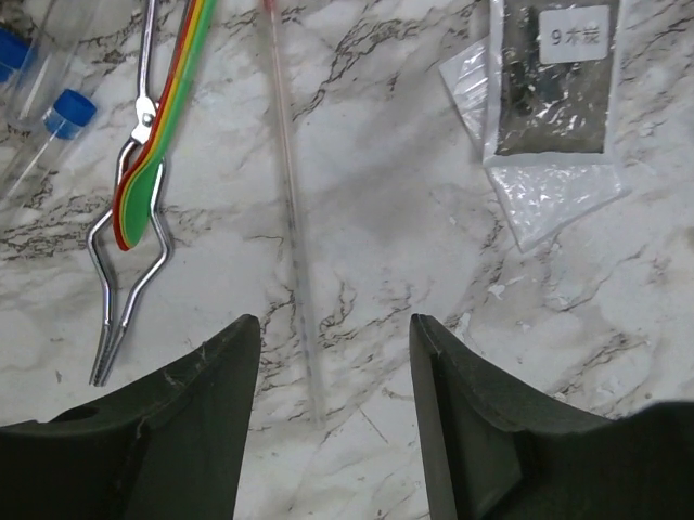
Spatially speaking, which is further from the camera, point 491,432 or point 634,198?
point 634,198

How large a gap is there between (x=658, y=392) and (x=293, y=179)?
0.236 metres

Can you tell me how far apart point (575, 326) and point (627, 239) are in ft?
0.167

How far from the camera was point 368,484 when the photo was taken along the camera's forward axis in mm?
262

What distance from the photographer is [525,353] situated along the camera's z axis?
0.802 feet

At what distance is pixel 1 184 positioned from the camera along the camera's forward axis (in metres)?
0.198

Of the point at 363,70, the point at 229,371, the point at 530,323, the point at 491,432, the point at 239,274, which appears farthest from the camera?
the point at 530,323

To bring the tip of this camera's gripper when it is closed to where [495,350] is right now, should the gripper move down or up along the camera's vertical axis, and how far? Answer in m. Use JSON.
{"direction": "down", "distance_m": 0.027}

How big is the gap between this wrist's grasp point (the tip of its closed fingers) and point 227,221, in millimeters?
88

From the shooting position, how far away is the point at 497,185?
8.43 inches

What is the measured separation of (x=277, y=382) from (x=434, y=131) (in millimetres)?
143

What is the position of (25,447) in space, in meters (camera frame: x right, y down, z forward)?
(-0.030, 0.018, 0.044)

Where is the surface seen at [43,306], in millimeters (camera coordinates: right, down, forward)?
(-138, 21, 216)

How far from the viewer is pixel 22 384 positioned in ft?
0.745

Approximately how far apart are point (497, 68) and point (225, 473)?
180 mm

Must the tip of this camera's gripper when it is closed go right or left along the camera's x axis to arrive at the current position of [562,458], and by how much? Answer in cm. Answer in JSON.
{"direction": "right", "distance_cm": 2.5}

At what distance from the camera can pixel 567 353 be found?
24.7cm

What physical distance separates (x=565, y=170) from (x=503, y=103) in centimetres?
4.5

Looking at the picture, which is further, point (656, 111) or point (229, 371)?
point (656, 111)

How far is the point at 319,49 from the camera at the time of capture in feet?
0.632

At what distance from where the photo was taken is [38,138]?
19.4 centimetres

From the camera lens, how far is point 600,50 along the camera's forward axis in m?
0.189

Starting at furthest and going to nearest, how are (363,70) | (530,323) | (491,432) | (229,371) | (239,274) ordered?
(530,323) → (239,274) → (363,70) → (229,371) → (491,432)

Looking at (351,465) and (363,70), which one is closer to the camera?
(363,70)

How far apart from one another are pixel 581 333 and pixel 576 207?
0.229 ft

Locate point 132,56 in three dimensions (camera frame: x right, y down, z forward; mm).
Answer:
(-85, -81, 188)

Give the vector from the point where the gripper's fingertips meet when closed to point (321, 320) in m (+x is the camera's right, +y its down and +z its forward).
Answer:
(-0.009, 0.009, 0.080)
